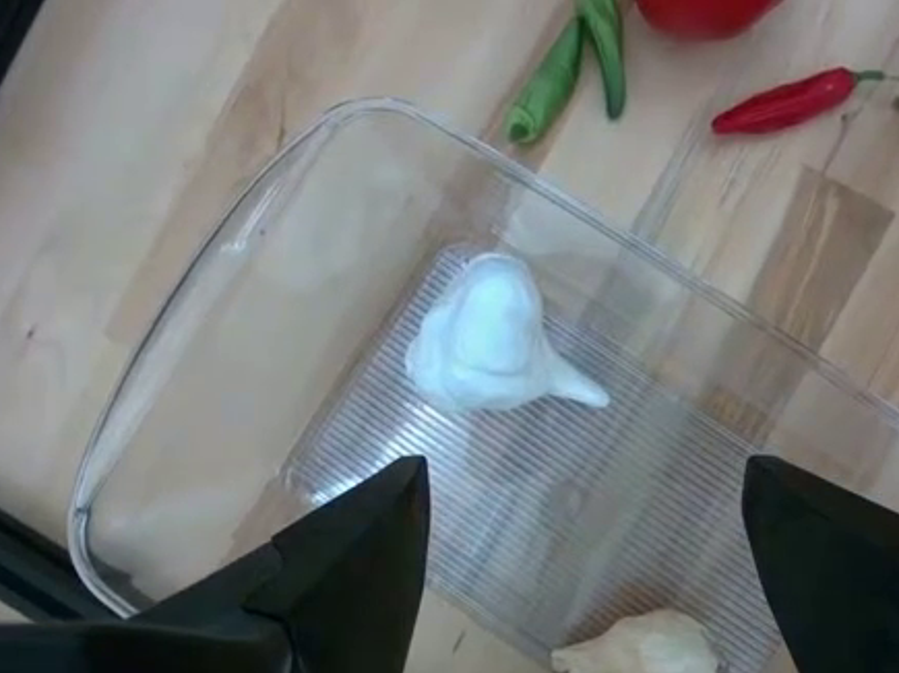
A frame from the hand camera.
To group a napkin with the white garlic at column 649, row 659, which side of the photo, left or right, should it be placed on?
right
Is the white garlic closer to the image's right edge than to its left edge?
yes
